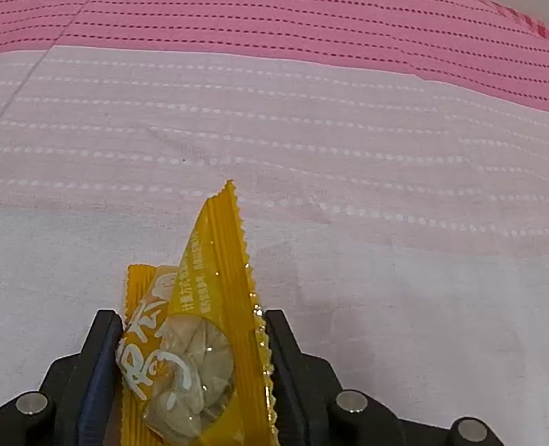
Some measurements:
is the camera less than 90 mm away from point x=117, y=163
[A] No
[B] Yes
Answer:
A
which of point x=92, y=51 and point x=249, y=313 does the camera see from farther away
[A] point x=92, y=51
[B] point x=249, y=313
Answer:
A
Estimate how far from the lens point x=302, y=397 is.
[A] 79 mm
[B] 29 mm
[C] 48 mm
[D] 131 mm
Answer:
A
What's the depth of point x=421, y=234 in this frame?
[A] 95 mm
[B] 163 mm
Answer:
B
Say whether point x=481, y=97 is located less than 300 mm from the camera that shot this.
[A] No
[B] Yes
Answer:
B
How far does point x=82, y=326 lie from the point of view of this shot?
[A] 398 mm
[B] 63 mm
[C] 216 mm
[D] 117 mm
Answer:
D
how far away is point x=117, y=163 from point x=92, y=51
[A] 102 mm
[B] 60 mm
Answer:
A
